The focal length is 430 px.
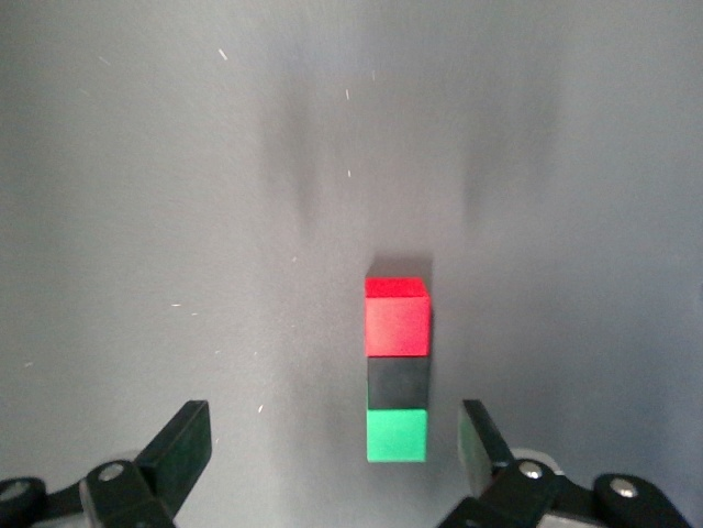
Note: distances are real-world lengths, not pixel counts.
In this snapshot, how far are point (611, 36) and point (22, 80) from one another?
0.320 meters

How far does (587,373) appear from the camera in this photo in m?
0.275

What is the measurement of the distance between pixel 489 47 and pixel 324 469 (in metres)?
0.281

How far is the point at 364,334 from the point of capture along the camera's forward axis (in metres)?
0.268

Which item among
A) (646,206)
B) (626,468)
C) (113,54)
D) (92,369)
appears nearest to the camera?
(113,54)

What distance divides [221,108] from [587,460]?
1.075 ft

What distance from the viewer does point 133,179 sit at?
24.3 cm

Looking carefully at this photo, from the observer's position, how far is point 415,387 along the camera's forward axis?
237 millimetres

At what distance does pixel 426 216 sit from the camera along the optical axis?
0.818ft

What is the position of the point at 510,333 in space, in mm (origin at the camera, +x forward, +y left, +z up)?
(268, -99, -43)

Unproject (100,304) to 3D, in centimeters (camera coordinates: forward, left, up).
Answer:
(26.2, 15.8, -2.4)

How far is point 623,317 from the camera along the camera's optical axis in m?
0.266

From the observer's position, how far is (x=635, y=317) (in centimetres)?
26.6

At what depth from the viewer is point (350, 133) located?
0.238 metres

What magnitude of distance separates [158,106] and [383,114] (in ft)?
0.409

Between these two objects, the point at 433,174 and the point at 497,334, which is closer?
the point at 433,174

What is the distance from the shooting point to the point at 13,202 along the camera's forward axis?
0.246 metres

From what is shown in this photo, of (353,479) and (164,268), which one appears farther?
(353,479)

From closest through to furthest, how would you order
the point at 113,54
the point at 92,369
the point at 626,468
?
the point at 113,54 → the point at 92,369 → the point at 626,468

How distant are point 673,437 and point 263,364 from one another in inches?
11.10

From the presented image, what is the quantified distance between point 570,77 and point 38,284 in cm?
33.4

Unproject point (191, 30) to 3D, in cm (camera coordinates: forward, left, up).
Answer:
(22.4, 8.7, 12.5)
